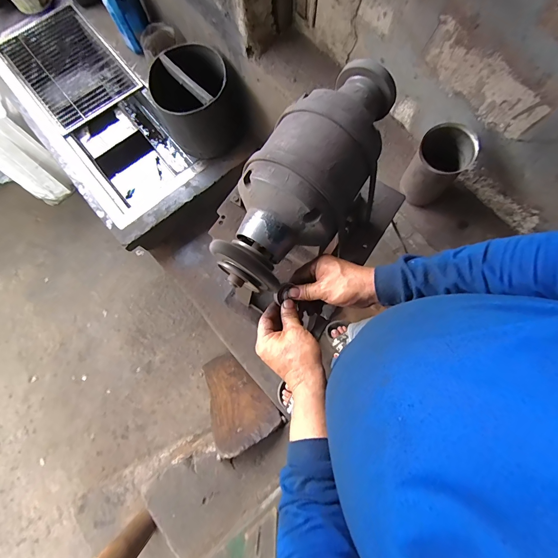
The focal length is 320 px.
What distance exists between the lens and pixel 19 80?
4.916ft

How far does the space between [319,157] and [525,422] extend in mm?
344

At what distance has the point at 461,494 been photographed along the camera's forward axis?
0.18m

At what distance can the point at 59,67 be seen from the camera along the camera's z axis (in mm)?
1572

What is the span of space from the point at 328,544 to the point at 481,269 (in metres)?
0.32

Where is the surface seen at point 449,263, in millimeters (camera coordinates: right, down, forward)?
(206, -19, 382)

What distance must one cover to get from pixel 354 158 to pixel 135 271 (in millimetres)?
2060

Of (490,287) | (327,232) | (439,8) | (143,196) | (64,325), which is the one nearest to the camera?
(490,287)

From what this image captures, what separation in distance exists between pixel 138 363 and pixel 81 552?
1.13m

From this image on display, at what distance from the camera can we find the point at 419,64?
79.5 centimetres

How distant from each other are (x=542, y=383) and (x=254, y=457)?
124.3 cm

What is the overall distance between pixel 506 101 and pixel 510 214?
29.6 centimetres

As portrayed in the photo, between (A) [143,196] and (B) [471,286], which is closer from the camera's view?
(B) [471,286]

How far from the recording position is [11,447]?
199.3cm

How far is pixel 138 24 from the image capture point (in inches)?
55.81

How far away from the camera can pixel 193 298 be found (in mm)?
1357

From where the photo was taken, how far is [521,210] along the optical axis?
81.2 cm

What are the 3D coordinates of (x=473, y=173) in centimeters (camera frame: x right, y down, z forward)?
(52.0, -28.2, 84.2)

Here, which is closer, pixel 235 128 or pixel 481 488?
pixel 481 488

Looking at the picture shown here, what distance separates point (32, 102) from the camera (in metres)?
1.47

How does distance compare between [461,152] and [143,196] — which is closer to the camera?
[461,152]

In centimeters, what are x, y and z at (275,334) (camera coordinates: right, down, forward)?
(-0.5, 7.8, 44.3)

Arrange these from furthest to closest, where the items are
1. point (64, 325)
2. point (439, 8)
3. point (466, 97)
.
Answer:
1. point (64, 325)
2. point (466, 97)
3. point (439, 8)
